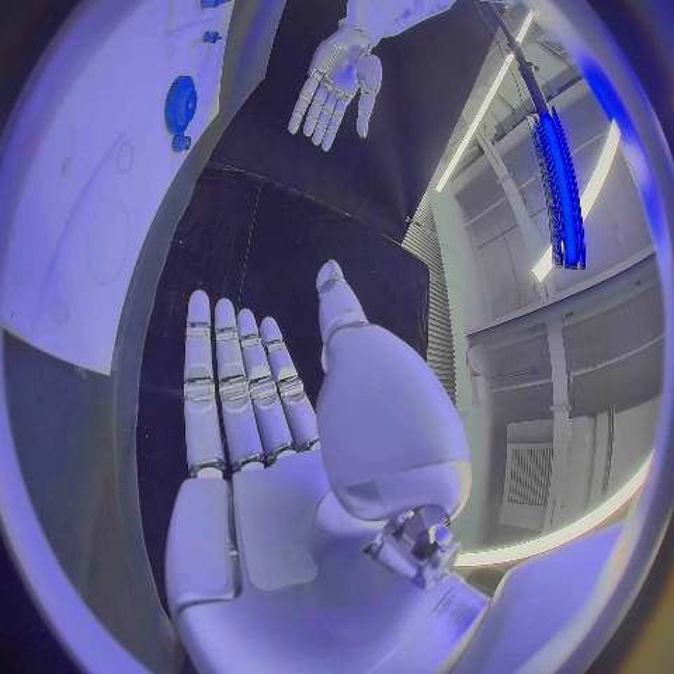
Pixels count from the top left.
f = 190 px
Given 2 meters, is the spot at pixel 426,336 nearer the camera than that? Reply YES or NO.
YES
Is the spot at pixel 261,228 nearer than 0.53 meters to the camera or not? Reply YES or NO.
NO
which is nearer, the spot at pixel 455,282 or the spot at pixel 386,228
Tell me briefly.
I'd say the spot at pixel 386,228.
How far away from the viewer does the spot at pixel 426,252 sit? [m] Tell me briefly.
Close to 1.43 meters.
What's the distance to the spot at pixel 478,343 from the camera position? [m] Tell me briefly.
Estimated at 1.56 meters.
How much distance separates the camera from the spot at pixel 458,339? [m] Tell me briefly.
It's 1.47 meters away.
How far is the spot at pixel 386,228 from the spot at pixel 426,336? [m] Tell me briefly.
Estimated: 0.60 meters.
how far the spot at pixel 261,228 from the spot at pixel 426,252
[m] Tell me briefly.
I get 1.32 meters.
